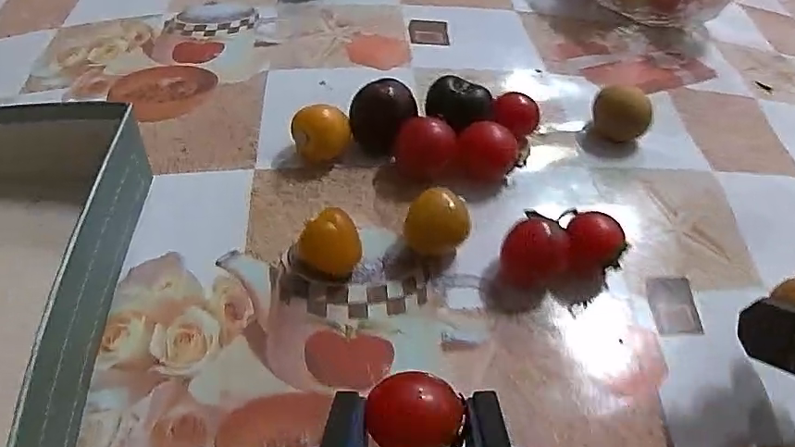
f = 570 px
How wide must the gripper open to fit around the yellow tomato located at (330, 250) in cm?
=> My estimate is 2.0cm.
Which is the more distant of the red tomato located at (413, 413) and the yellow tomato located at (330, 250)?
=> The yellow tomato.
